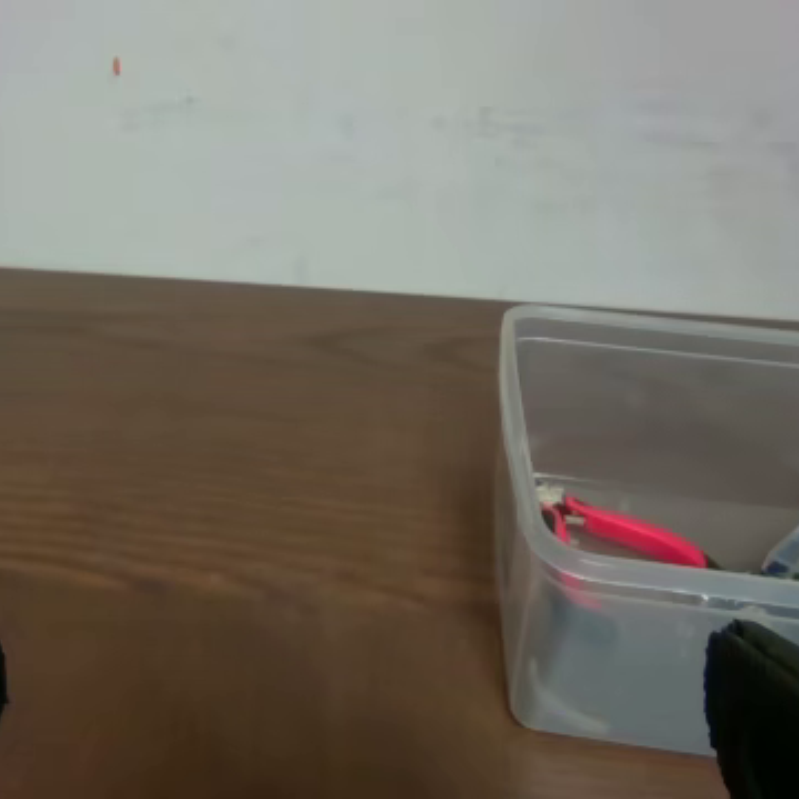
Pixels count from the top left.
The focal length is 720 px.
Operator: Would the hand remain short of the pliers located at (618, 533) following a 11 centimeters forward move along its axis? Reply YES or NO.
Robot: YES
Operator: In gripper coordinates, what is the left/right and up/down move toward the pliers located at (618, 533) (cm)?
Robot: right: 13, down: 14
